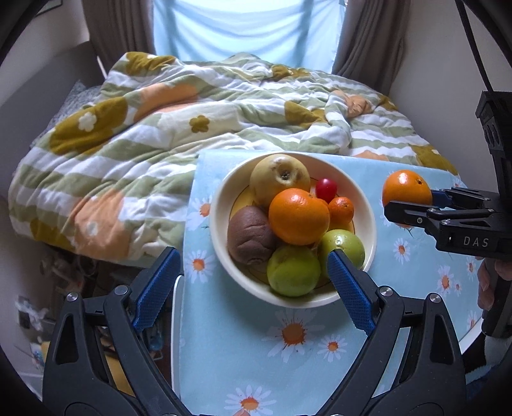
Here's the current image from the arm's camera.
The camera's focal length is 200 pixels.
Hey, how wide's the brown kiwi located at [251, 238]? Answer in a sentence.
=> The brown kiwi located at [251, 238] is roughly 5.2 cm across.
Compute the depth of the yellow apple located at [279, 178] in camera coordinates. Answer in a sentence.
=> The yellow apple located at [279, 178] lies at roughly 20.8 cm from the camera.
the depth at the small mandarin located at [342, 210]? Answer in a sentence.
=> From the viewpoint of this photo, the small mandarin located at [342, 210] is 21.9 cm away.
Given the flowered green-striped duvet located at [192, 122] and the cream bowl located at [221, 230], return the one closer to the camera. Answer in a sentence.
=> Between the cream bowl located at [221, 230] and the flowered green-striped duvet located at [192, 122], the nearer to the camera turns out to be the cream bowl.
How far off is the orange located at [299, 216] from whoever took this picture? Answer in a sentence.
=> The camera is separated from the orange located at [299, 216] by 16.0 cm.
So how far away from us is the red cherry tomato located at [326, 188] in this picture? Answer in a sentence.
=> The red cherry tomato located at [326, 188] appears at a camera distance of 24.5 cm.
